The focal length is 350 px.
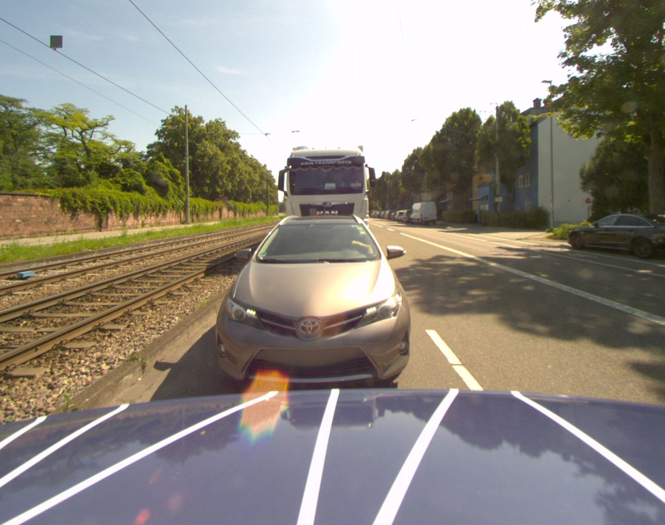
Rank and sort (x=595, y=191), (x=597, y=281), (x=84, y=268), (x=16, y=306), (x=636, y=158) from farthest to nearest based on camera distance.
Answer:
(x=595, y=191) → (x=636, y=158) → (x=84, y=268) → (x=597, y=281) → (x=16, y=306)

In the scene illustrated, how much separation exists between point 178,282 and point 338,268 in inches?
237

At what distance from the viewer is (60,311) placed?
6159 millimetres

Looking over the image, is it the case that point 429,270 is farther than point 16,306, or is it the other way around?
point 429,270

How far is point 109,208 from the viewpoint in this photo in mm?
21666

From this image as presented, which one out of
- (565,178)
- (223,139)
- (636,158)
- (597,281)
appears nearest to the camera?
(597,281)

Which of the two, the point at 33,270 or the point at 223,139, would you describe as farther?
the point at 223,139

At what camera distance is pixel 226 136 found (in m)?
59.9

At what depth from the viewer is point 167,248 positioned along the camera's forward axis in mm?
16170

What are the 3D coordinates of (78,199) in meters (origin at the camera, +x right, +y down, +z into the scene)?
(-13.94, -3.50, 19.11)

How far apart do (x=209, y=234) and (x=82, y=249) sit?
10787 millimetres

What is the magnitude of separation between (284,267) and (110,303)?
13.0 ft

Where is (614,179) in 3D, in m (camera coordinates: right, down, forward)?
(15.61, -4.59, 18.82)

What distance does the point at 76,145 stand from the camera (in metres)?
38.9

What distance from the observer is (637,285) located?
25.0 ft

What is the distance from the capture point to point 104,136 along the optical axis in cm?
3739

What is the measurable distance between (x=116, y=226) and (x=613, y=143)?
28.9 metres

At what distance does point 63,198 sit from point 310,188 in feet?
50.0

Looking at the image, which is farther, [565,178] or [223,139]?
[223,139]

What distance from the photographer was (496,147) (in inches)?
1142

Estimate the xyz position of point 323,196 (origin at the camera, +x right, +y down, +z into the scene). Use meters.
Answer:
(-0.24, -1.92, 9.91)

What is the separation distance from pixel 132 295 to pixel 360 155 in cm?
827

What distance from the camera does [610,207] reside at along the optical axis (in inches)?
802
